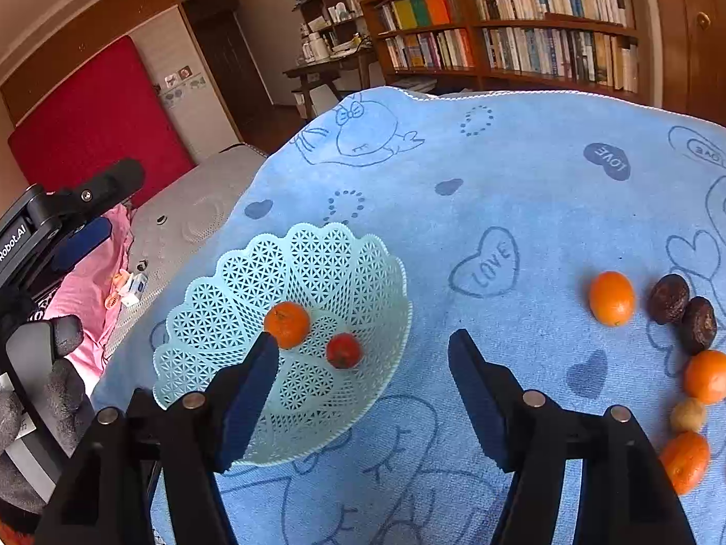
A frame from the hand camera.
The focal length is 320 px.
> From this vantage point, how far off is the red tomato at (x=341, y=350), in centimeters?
22.5 cm.
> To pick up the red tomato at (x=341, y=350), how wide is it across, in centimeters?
2.6 cm.
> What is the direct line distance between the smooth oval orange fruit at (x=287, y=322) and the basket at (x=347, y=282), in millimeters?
65 mm.
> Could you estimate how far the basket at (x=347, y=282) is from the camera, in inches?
11.0 in.
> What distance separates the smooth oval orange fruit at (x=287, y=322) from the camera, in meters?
0.242 m.
